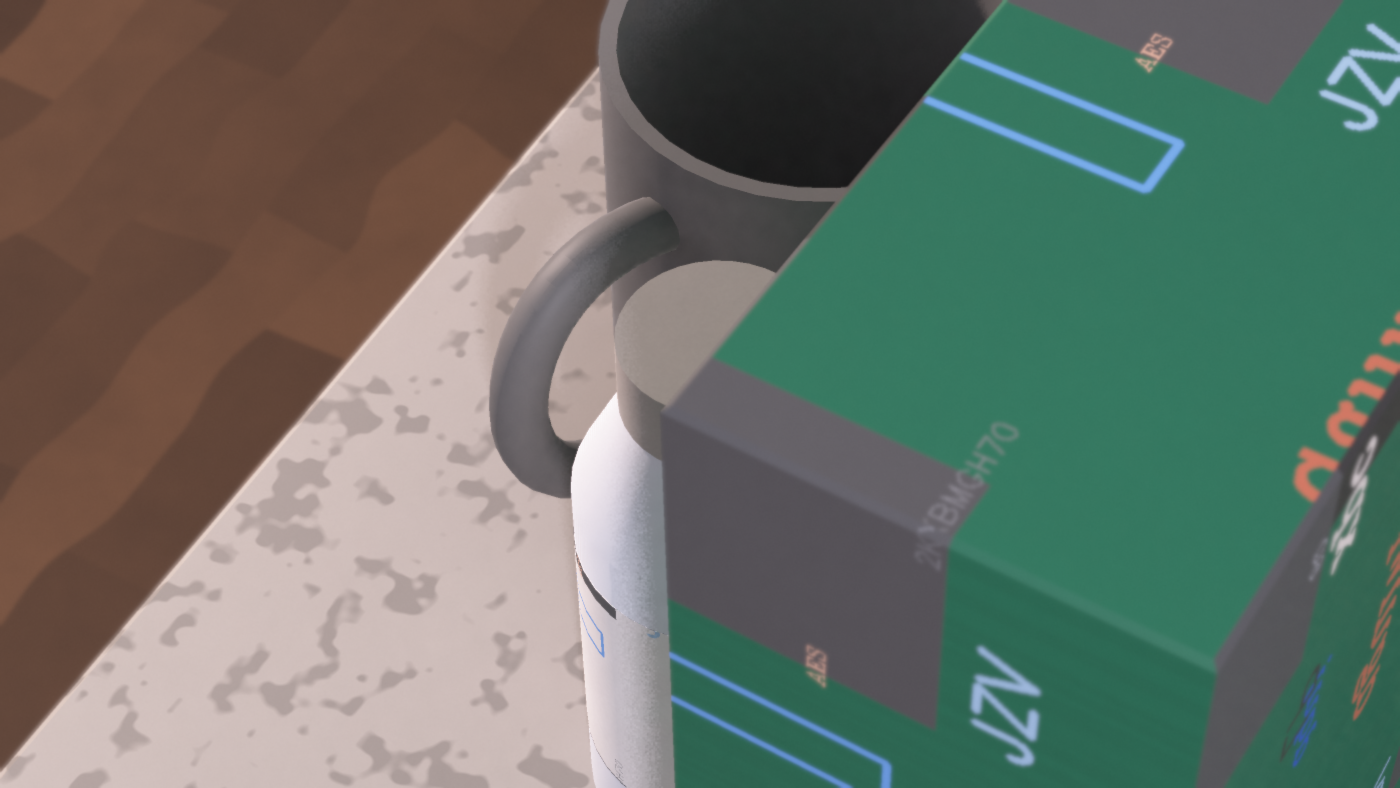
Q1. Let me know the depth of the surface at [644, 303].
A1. 44.7 cm

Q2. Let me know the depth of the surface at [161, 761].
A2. 52.5 cm

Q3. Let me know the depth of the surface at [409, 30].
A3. 200.1 cm

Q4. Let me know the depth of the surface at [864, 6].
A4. 54.8 cm

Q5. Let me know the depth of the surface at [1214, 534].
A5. 28.3 cm

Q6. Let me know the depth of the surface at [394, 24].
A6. 200.5 cm

